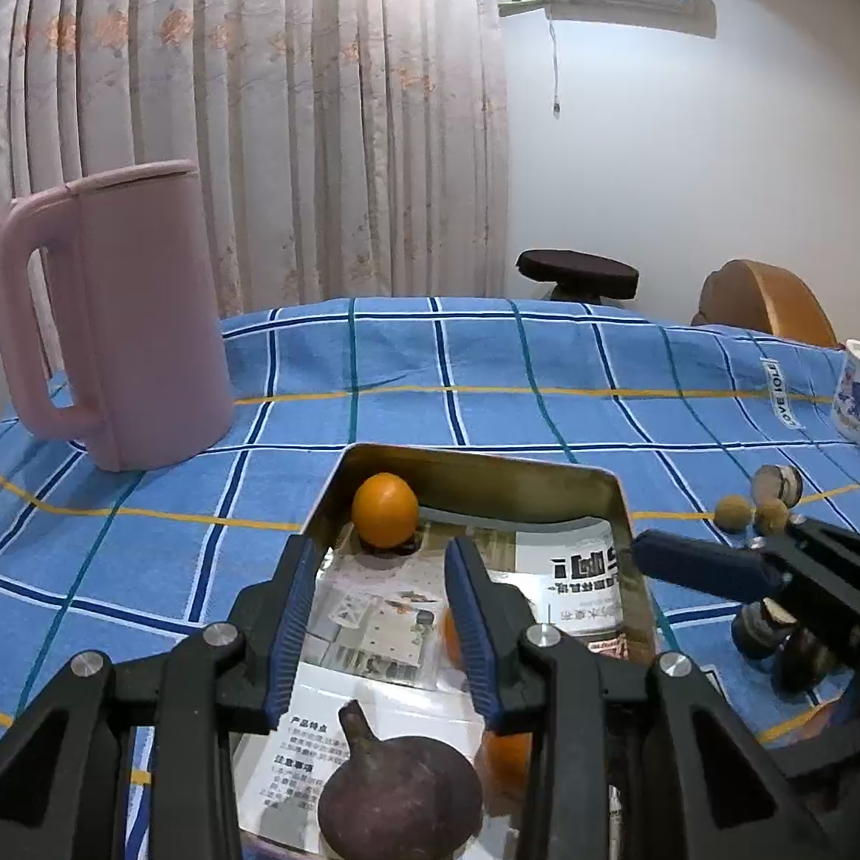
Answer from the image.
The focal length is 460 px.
> Is the sign of range_to(the dark round fruit at (402,804)) minus range_to(the pink jug) negative or positive?
Negative
> In a horizontally flipped print of this photo, which half, left or right, should you tell a friend to check for the pink jug?
Right
> A vertical partition drawn in the image halfway between the smaller orange fruit at (386,504) and the pink jug splits the picture in two. Which part holds the pink jug: right or left?
Left
> A rangefinder aimed at the smaller orange fruit at (386,504) accidentally measured the dark round fruit at (402,804) instead. Is the resulting reading for the smaller orange fruit at (386,504) too high or too low?
Too low
